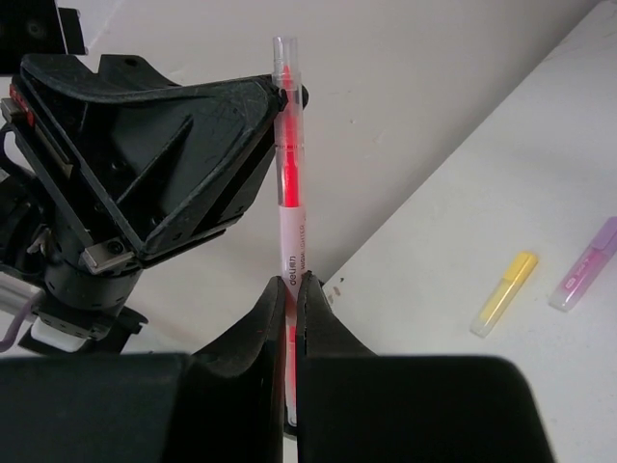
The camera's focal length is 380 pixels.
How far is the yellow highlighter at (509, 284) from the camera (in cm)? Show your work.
True size ≈ 11.7 cm
Opposite edges: (475, 334), (530, 254)
Apparent size = √((530 - 475)² + (334 - 254)²) = 97 px
Depth = focal length · true size / apparent size = 380 · 11.7 / 97 = 45.8 cm
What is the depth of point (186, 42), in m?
0.568
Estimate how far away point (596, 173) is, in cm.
46.4
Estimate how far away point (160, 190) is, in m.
0.152
